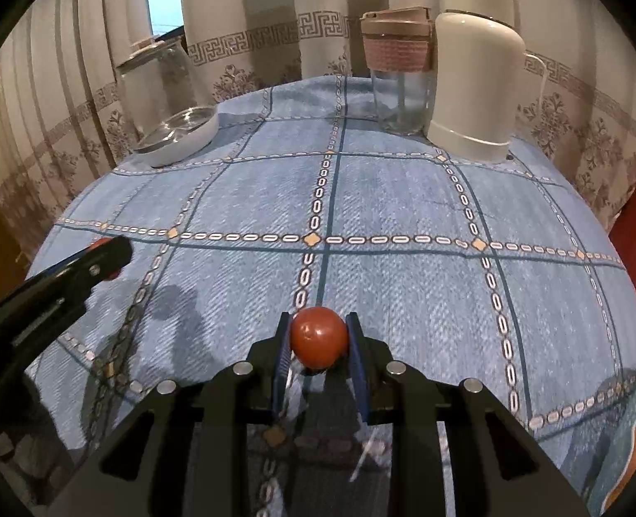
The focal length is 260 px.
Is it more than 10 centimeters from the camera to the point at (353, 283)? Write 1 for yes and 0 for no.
1
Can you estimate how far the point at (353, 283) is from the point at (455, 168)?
About 17.9 centimeters, straight-line.
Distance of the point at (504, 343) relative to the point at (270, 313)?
Just about 14.2 centimeters.
